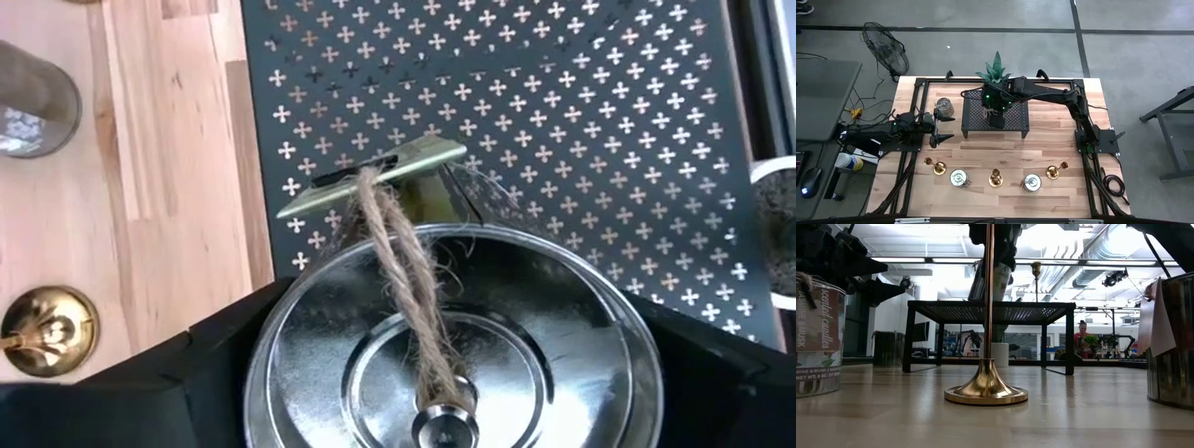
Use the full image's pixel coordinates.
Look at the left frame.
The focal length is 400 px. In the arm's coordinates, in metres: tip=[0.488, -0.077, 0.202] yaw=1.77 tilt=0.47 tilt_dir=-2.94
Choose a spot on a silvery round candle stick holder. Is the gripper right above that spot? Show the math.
Silvery round candle stick holder: at (318, 361)
Spot straight below the gripper: (444, 292)
Offset right in the picture ≈ -0.027 m
Offset up in the picture ≈ -0.012 m
Picture right, in the arm's axes = (cos(yaw), sin(yaw)) = (cos(1.77), sin(1.77)) = (-0.198, 0.980)
Picture up, in the arm's axes = (-sin(yaw), cos(yaw)) = (-0.980, -0.198)
Move = offset right × picture right + offset up × picture up = -0.027 × (-0.198, 0.980) + (-0.012) × (-0.980, -0.198) = (0.017, -0.024) m
Target = tip + move = (0.488, -0.077) + (0.017, -0.024) = (0.505, -0.101) m
Distance to move = √(0.017² + (-0.024)²) = 0.029 m
Lined up (within 0.02 m)? 0.029 ≥ 0.02, so no
